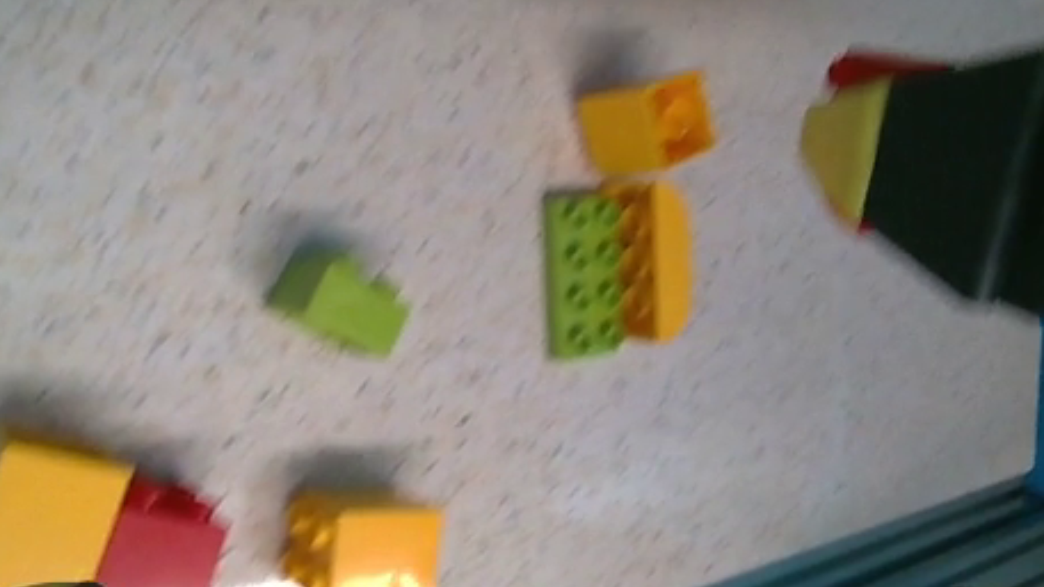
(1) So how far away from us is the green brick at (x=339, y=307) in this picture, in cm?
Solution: That's 26.6 centimetres.
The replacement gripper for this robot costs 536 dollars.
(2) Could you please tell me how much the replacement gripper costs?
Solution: 536 dollars
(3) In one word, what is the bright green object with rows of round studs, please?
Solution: Brick
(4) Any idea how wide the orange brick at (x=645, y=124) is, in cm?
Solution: About 3.2 centimetres, judging by the image.
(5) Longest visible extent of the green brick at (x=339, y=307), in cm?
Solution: Around 4.3 centimetres, longest side.
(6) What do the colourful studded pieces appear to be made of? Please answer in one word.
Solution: Plastic
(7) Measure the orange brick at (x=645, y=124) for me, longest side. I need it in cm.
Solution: About 4.9 centimetres, I think.
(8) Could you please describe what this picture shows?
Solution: Several green, yellow-orange and red toy building bricks are scattered on a pale speckled surface, with a dark gripper part at the right edge and a ridged teal object in the lower right corner.
